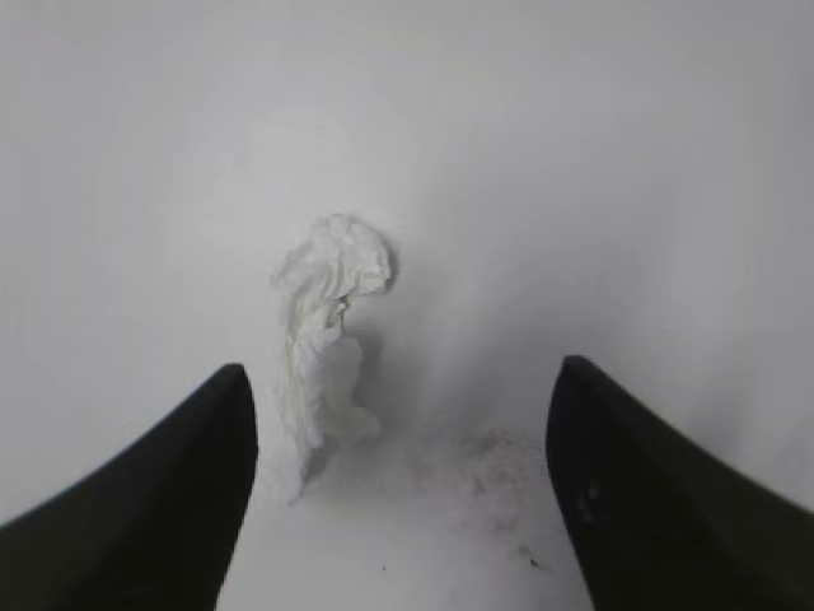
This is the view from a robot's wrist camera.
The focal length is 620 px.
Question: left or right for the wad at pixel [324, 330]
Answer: Left

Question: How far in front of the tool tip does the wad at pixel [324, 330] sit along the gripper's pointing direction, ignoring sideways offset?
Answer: Approximately 0.074 m

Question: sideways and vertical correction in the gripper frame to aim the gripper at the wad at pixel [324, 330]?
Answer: Left 0.024 m and down 0.022 m

